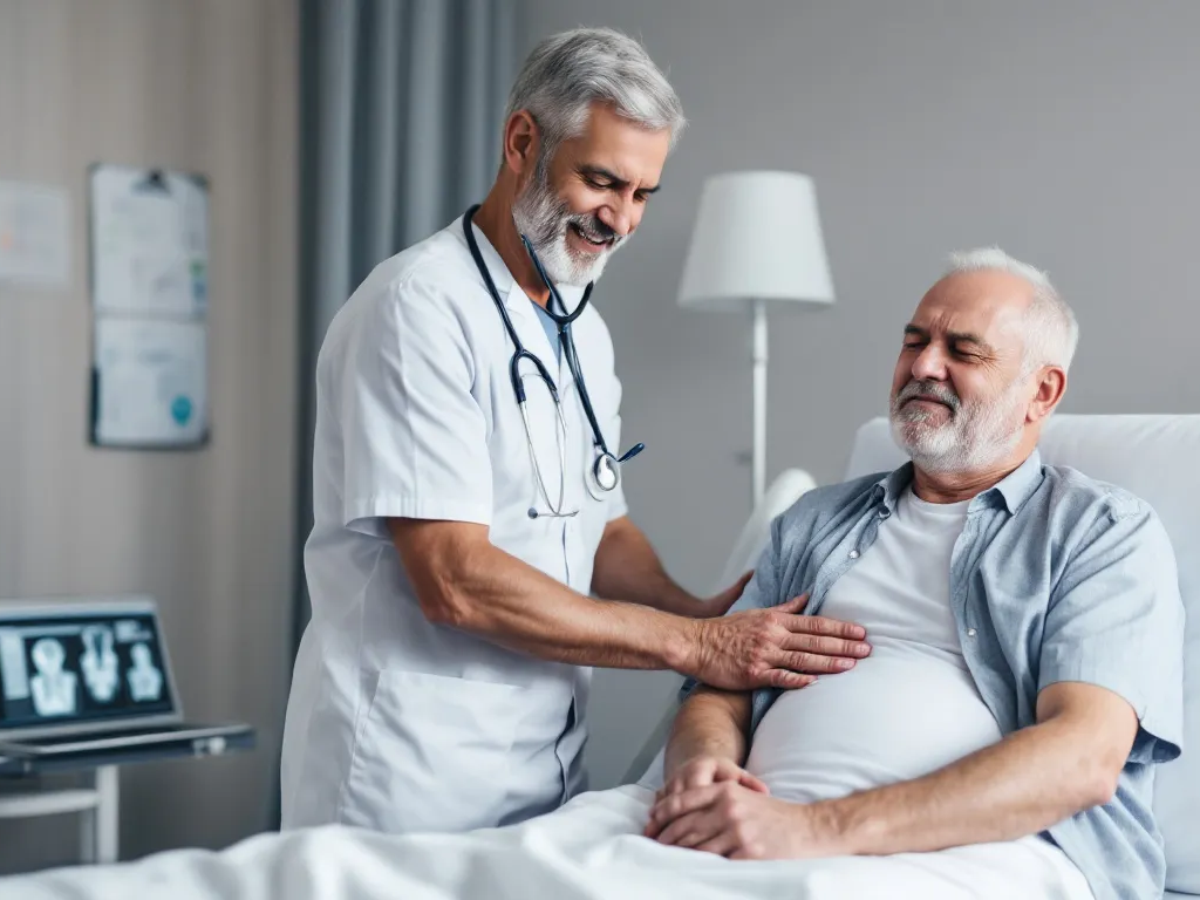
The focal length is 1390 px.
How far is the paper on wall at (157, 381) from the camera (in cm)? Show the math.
Opposite edges: (150, 318), (150, 447)
True span ≈ 27.8 cm
Apparent span = 447 - 318 = 129 px
Depth = focal length * true span / apparent span = 1390 * 27.8 / 129 = 299.6 cm
